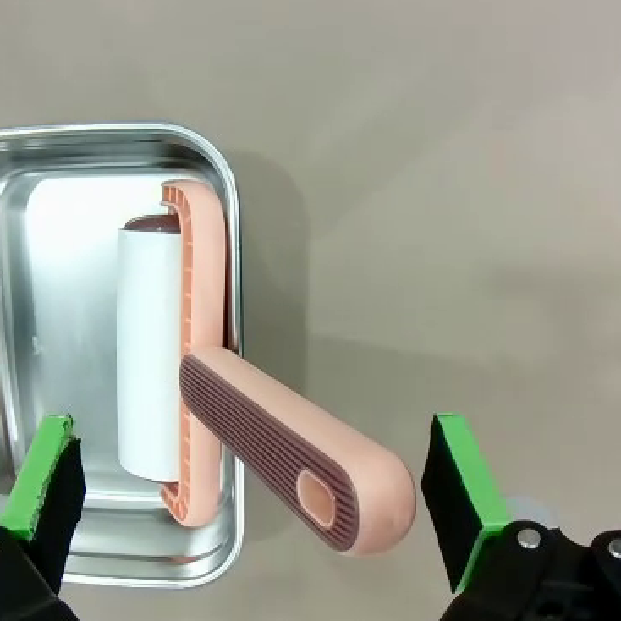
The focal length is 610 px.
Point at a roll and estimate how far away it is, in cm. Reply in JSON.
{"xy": [151, 242], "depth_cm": 22.0}
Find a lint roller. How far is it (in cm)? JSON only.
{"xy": [342, 481], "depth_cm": 12.5}
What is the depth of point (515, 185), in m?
0.26
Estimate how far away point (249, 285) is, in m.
0.27
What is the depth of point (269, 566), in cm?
28.9
